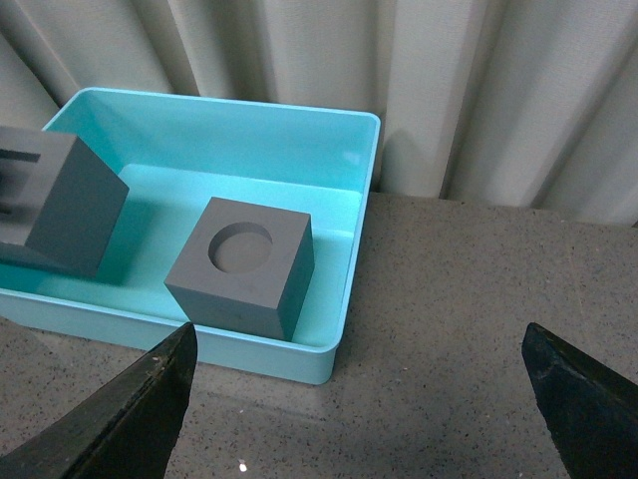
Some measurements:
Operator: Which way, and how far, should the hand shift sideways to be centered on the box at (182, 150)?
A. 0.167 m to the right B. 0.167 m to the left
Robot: B
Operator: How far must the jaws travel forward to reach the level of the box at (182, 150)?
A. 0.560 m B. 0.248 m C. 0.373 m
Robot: C
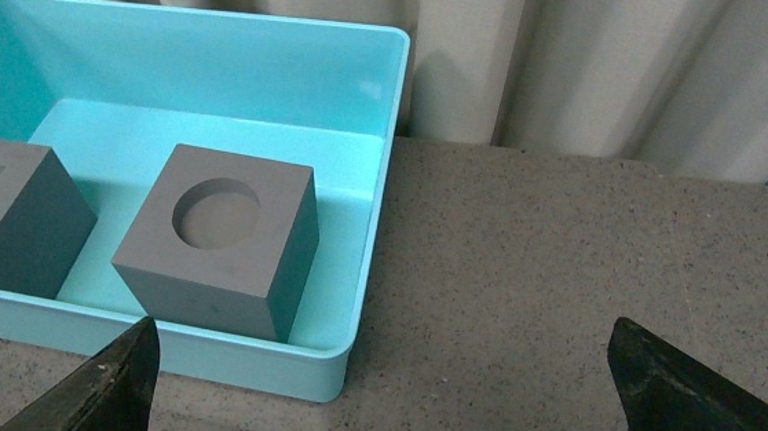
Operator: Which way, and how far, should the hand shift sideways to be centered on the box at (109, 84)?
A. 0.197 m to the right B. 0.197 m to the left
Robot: B
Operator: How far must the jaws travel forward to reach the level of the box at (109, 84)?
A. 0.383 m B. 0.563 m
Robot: A
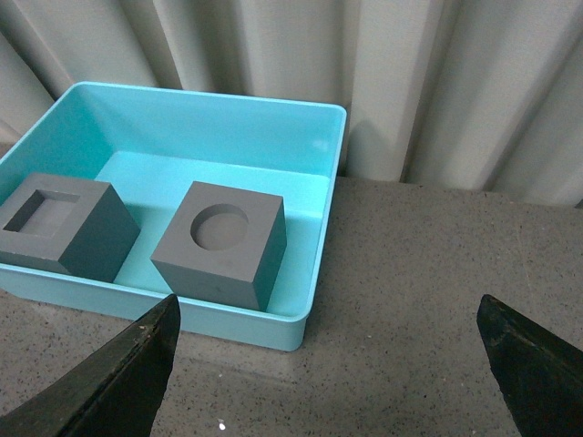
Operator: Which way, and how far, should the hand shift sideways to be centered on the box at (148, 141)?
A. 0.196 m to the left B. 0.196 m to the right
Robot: A
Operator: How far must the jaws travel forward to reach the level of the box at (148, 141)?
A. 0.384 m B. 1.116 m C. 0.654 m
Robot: A
